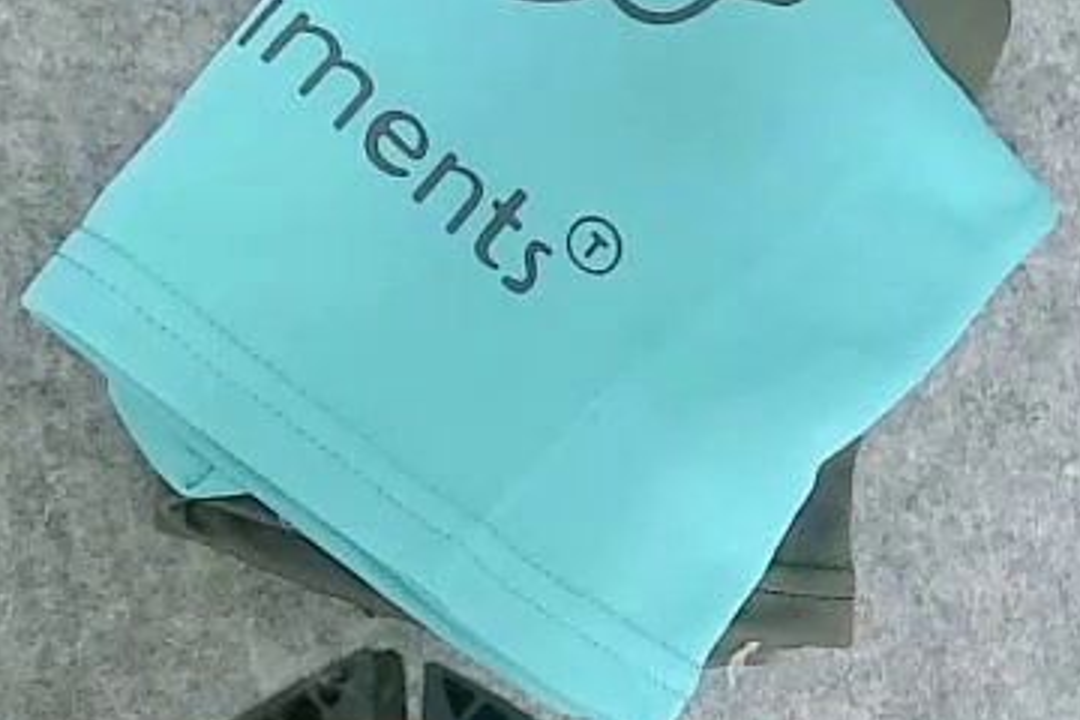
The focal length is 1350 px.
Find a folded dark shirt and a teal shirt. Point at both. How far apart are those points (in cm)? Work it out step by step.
Folded dark shirt: pixel (820, 568), depth ≈ 30.0 cm
Teal shirt: pixel (565, 265), depth ≈ 26.6 cm
Offset in the image plane ≈ 8.5 cm
Depth offset = 30.0 - 26.6 = 3.4 cm
Distance = sqrt(offset in the image plane^2 + depth offset^2) = sqrt(8.5^2 + 3.4^2) = 9.2 cm
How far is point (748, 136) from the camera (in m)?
0.277
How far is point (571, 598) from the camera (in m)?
0.247
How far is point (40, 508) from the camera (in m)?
0.278
